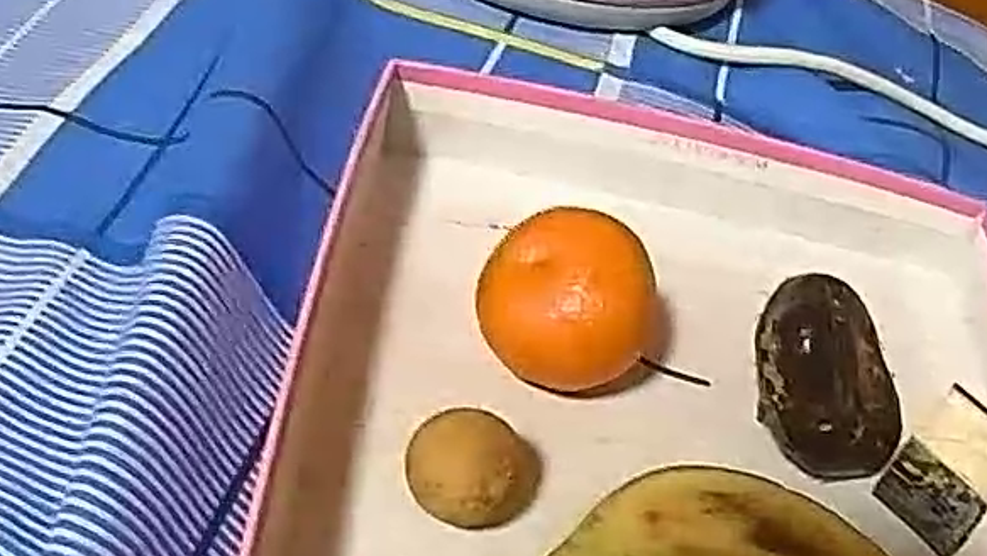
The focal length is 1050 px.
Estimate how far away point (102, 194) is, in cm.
26.4
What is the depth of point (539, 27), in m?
0.36
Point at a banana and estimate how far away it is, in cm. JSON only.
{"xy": [735, 550], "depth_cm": 19.7}
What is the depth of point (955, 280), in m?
0.30
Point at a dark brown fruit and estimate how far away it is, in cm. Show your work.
Position in the image: (830, 404)
Endpoints: (809, 275), (838, 478)
Span in the image = √((838 - 809)² + (478 - 275)²) = 205 px
True span ≈ 4.7 cm
Distance from the camera = focal length · true span / span in the image = 1050 · 4.7 / 205 = 24.1 cm
